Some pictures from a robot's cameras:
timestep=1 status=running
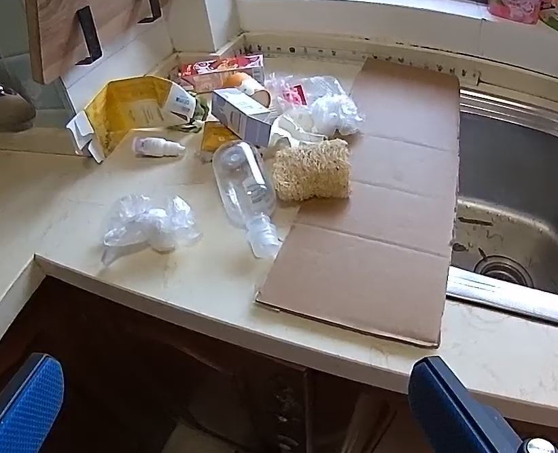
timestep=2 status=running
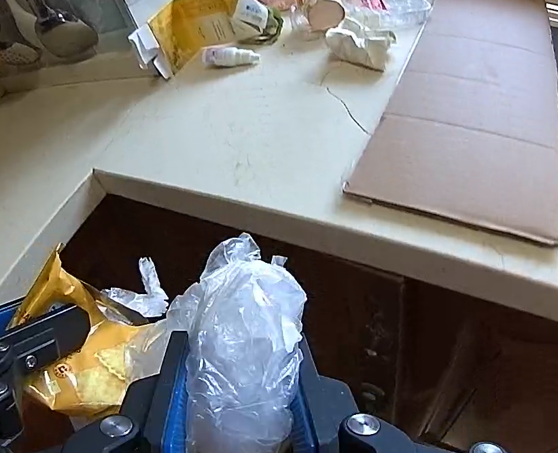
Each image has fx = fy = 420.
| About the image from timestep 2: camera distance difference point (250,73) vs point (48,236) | 3.3 inches |
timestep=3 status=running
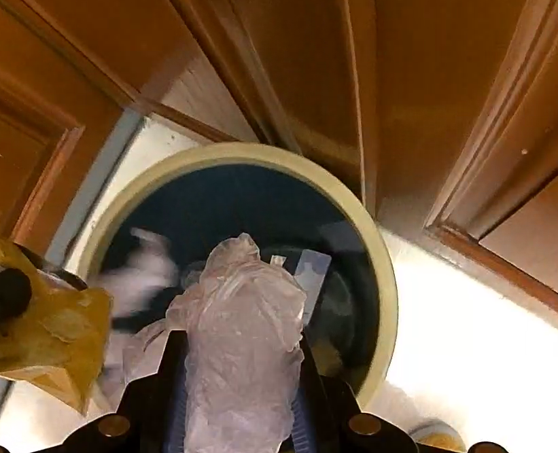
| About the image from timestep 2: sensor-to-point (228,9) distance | 22.0 inches |
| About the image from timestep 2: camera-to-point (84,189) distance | 17.8 inches |
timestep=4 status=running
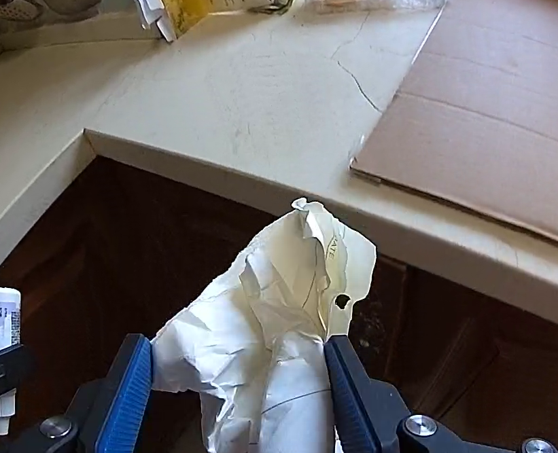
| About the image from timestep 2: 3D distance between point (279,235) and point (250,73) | 9.4 inches |
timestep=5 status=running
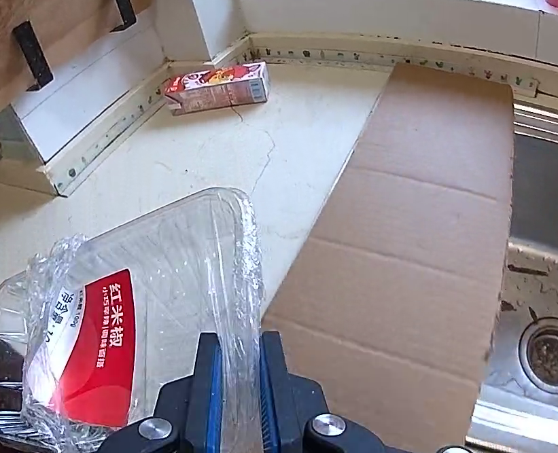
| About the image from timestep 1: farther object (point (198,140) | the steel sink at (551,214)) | The steel sink at (551,214) |
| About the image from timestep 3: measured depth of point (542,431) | 14.4 inches |
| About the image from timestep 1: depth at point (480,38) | 25.8 inches |
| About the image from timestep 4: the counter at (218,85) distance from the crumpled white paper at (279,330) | 12.7 inches |
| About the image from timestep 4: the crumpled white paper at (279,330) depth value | 4.7 inches |
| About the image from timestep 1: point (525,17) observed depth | 24.6 inches |
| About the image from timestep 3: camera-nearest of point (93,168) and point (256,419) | Point (256,419) |
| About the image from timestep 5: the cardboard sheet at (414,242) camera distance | 13.1 inches |
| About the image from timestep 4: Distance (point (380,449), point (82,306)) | 21.5 inches |
